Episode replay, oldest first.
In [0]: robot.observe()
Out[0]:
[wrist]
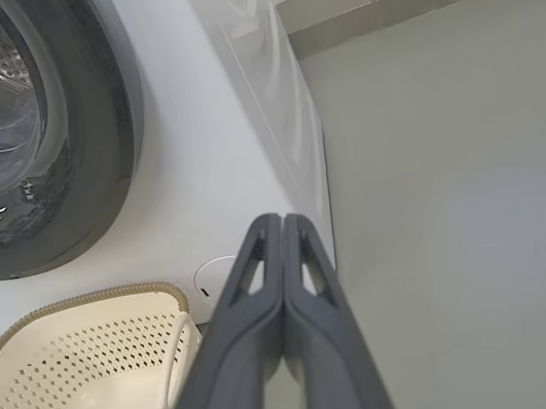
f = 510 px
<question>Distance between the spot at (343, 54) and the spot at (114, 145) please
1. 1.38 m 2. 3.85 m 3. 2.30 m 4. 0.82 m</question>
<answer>4.</answer>
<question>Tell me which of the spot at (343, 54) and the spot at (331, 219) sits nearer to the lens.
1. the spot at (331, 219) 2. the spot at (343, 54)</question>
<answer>1.</answer>
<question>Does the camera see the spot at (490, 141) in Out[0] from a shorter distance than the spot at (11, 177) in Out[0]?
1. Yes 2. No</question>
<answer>2.</answer>
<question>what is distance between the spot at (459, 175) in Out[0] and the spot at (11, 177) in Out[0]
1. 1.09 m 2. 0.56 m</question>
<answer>2.</answer>
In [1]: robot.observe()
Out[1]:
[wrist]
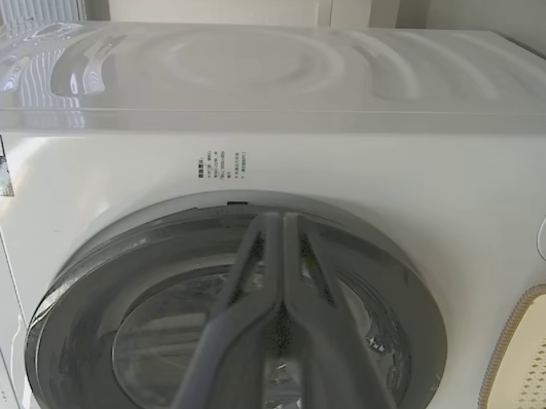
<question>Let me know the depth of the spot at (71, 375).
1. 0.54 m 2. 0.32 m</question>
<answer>1.</answer>
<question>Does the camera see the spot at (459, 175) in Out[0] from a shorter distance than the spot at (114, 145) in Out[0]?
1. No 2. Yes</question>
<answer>1.</answer>
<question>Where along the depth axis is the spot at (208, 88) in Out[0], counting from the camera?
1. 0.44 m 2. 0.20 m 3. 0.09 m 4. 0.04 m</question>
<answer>1.</answer>
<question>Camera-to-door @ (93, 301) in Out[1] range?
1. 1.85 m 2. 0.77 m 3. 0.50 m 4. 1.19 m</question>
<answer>3.</answer>
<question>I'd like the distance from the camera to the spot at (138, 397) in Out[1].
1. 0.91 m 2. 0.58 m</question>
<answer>2.</answer>
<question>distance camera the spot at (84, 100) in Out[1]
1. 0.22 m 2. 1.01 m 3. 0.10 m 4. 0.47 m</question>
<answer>4.</answer>
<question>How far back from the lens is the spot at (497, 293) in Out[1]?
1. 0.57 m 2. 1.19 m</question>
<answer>1.</answer>
